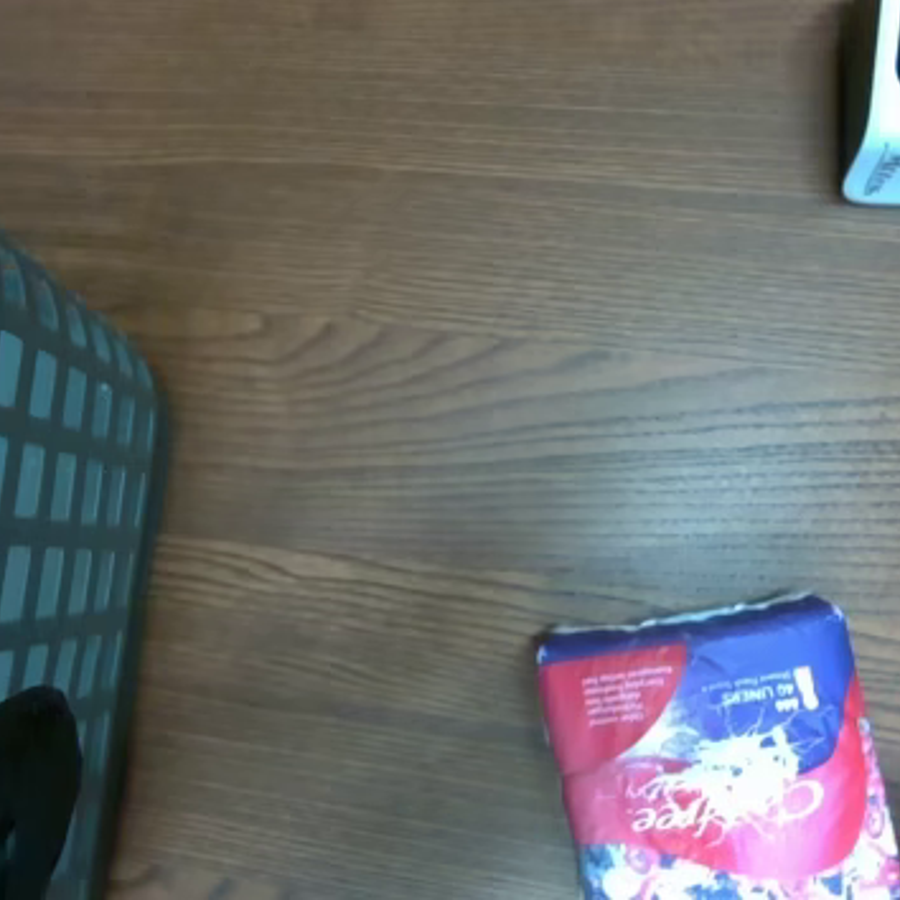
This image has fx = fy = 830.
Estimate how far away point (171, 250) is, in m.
0.46
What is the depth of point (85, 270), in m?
0.47
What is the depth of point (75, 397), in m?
0.32
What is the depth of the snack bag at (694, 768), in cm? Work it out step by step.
Physical size ≈ 13.0 cm
Endpoints: (563, 788), (872, 742)
Apparent size = √((872 - 563)² + (788 - 742)²) = 312 px
Depth = focal length × physical size / apparent size = 830 × 13.0 / 312 = 34.6 cm
